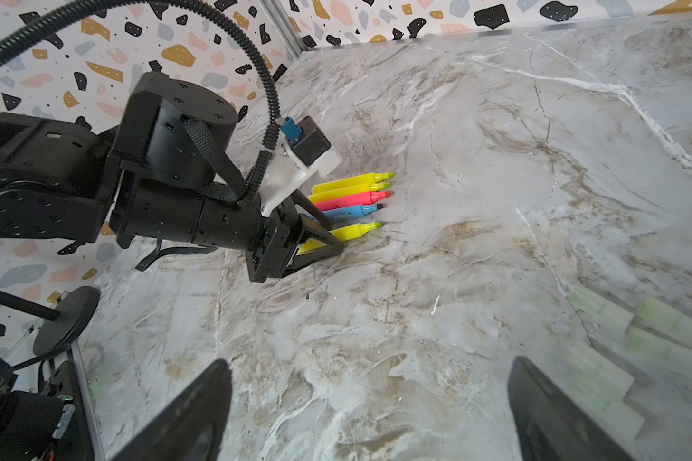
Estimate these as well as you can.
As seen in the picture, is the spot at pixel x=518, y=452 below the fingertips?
yes
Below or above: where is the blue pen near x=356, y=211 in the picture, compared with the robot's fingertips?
above
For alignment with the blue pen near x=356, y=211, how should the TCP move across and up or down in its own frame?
left by 0.5 inches, down by 4.2 inches
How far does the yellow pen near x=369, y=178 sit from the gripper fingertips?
around 12.7 inches
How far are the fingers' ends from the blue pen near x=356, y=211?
around 11.7 inches
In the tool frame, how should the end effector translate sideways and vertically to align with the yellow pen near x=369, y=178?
right by 0.1 inches, down by 3.2 inches
